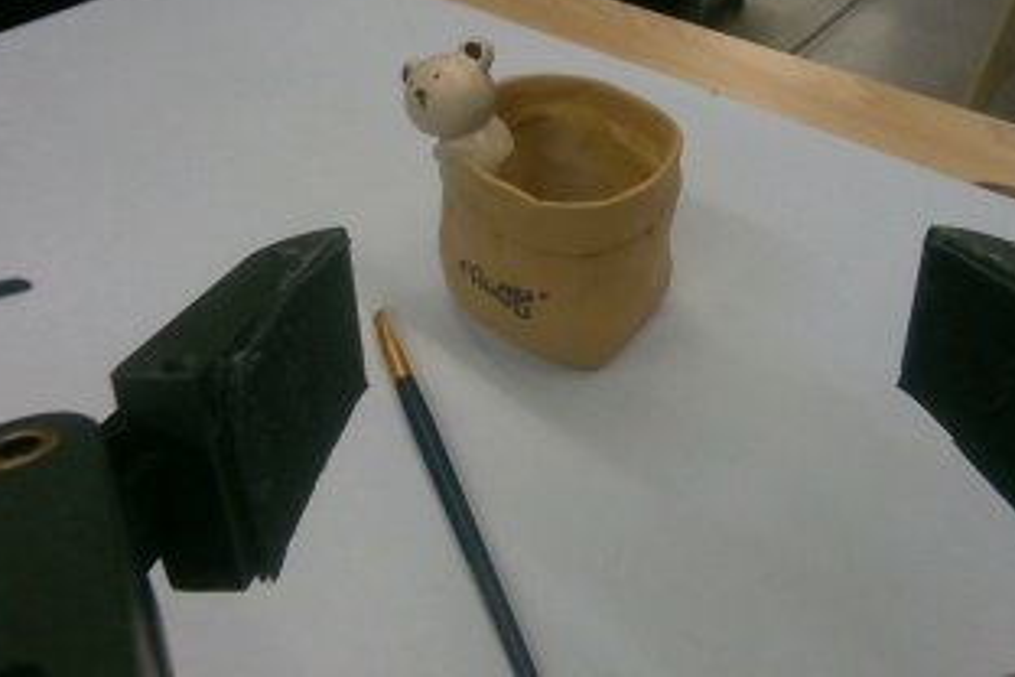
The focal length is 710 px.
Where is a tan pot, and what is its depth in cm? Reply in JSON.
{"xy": [557, 222], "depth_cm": 20.3}
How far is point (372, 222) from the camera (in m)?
0.314
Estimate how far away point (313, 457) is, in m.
0.085
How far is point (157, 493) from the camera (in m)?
0.067
